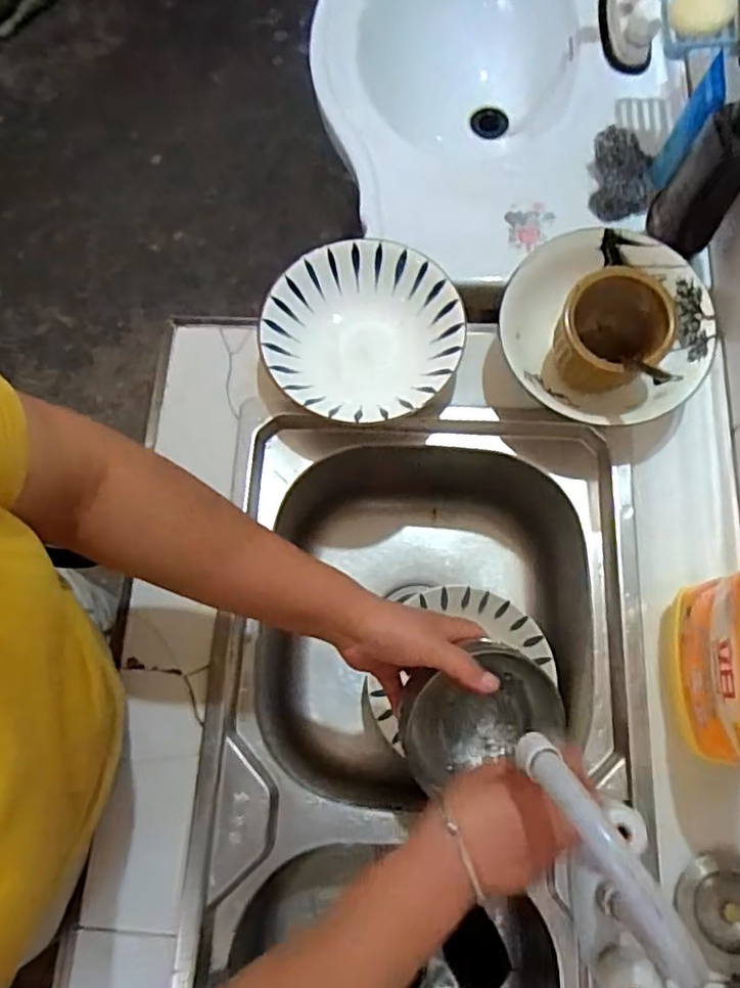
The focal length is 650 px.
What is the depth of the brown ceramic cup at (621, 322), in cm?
61.1
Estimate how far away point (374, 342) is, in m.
0.650
